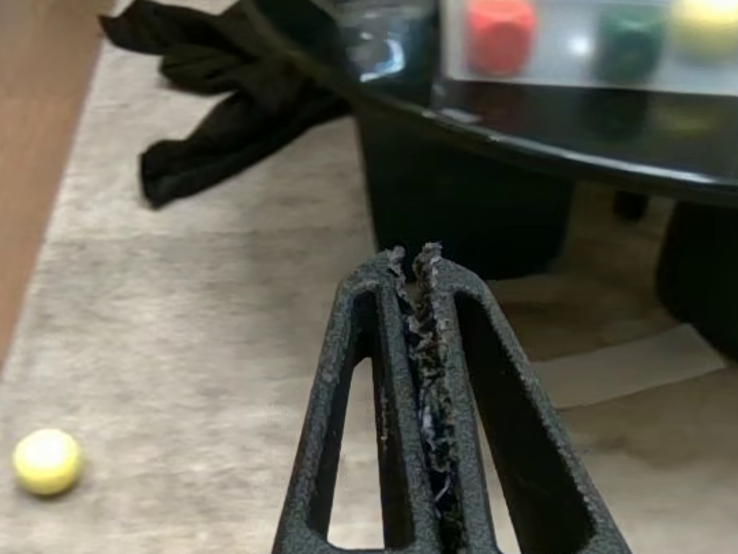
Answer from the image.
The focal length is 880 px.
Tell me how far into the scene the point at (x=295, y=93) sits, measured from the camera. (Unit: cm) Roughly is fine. 148 cm
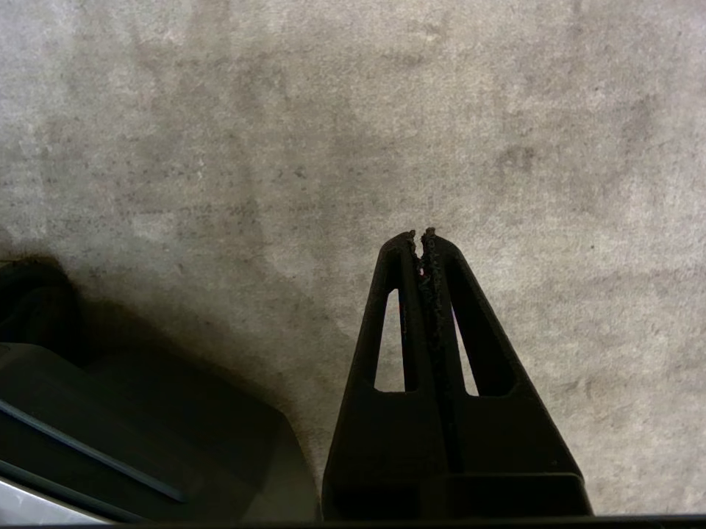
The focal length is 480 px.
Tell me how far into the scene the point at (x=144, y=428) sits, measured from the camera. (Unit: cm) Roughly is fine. 30 cm
